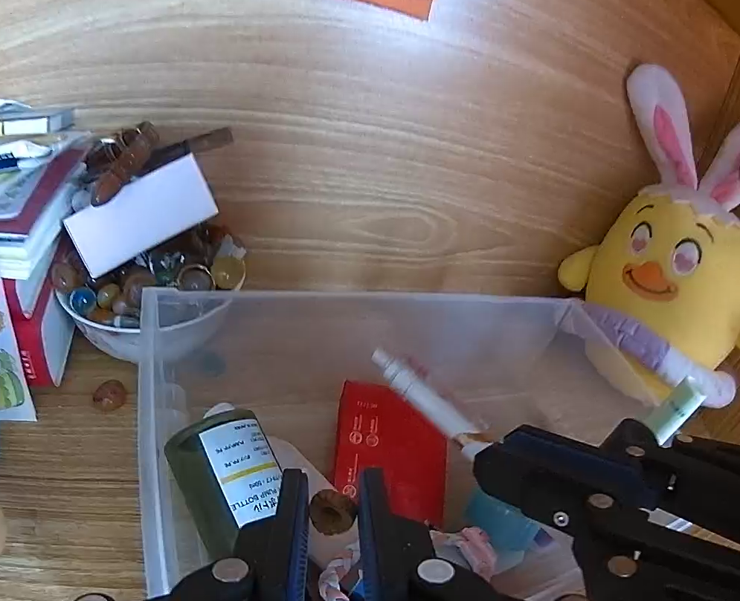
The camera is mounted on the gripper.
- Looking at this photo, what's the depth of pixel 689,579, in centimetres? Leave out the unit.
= 6.9
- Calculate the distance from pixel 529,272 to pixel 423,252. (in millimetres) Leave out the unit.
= 113
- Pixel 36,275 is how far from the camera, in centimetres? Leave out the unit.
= 17.7
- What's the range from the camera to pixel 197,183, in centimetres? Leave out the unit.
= 20.3
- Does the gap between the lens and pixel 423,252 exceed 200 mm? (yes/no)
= Yes
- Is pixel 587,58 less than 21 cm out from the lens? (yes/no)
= No
